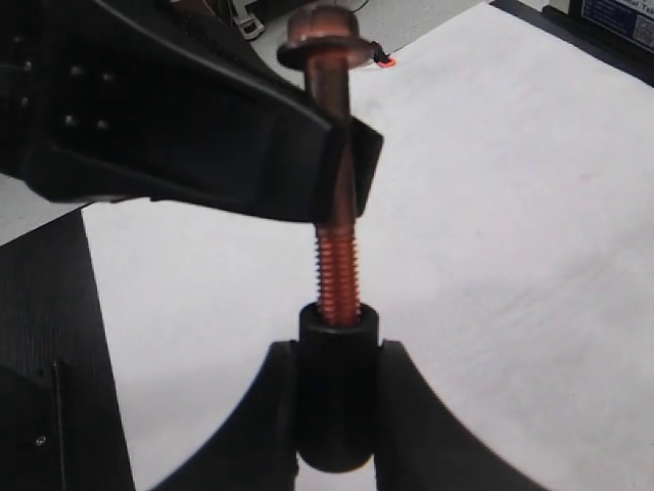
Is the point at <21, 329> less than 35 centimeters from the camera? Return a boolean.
False
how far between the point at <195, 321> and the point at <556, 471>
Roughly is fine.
I get 33 centimeters.
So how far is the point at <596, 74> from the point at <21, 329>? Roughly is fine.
About 69 centimeters.
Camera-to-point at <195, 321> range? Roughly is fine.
I'd say 49 centimeters.
